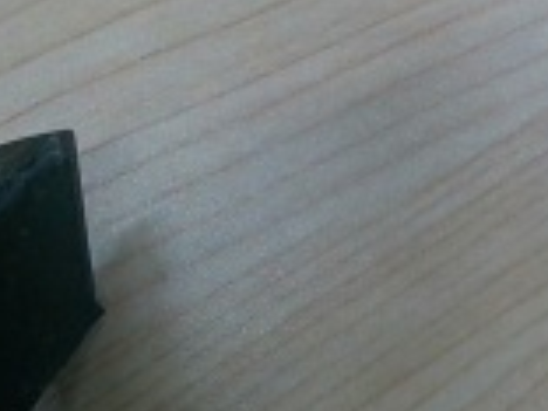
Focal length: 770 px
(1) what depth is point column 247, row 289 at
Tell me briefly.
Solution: Roughly 3.9 inches from the viewpoint.
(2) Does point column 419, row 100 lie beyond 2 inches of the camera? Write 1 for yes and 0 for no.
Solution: 1
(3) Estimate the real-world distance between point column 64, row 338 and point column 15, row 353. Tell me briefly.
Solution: 0.3 inches or so.
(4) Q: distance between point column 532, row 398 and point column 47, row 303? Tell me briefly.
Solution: Around 2.2 inches, point to point.
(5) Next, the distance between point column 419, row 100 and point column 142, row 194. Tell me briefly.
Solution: About 1.6 inches apart.
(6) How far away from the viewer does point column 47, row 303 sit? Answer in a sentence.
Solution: It's about 3.3 inches away.
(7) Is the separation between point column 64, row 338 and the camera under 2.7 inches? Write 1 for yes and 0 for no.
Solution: 0
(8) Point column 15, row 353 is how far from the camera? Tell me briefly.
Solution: 3.1 inches or so.
